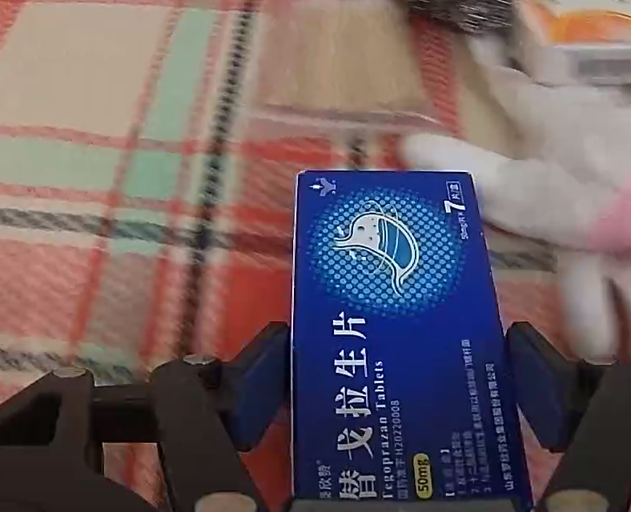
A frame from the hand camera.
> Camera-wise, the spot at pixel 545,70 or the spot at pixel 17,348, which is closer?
spot at pixel 17,348
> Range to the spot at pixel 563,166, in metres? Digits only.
0.188
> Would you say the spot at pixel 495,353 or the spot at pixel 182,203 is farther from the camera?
spot at pixel 182,203
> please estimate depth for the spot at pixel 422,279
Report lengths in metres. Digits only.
0.149
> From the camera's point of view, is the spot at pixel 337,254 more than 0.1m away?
Yes
